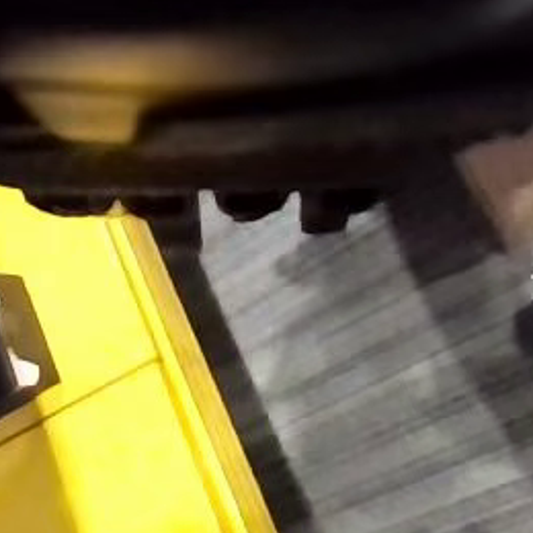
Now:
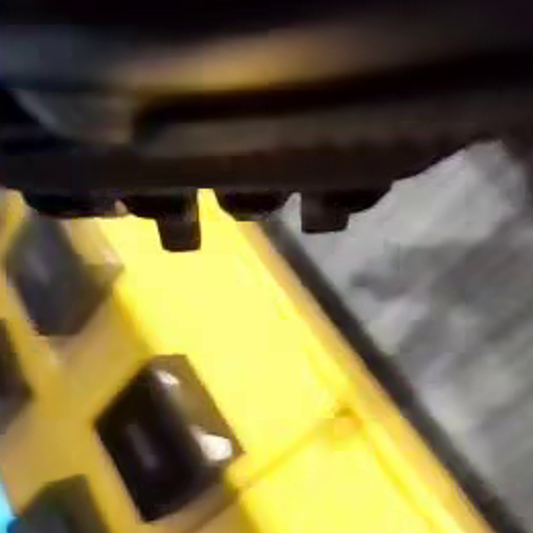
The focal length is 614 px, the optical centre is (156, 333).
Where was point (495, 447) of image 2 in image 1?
[294, 413]
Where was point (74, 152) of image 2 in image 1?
on the gripper
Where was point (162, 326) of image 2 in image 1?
[5, 242]
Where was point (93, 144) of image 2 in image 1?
on the gripper
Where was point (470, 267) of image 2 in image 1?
[311, 245]
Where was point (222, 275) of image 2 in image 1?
hidden
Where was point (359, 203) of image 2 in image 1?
on the gripper
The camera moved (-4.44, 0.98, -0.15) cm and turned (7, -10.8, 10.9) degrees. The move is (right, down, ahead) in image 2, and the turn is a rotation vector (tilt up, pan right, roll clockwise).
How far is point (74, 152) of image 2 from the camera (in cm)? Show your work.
In image 1: it moves with the camera, so can't triangulate
Estimated depth ≈ 6.5 cm
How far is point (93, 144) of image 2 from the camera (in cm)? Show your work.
In image 1: it moves with the camera, so can't triangulate
Estimated depth ≈ 6.3 cm
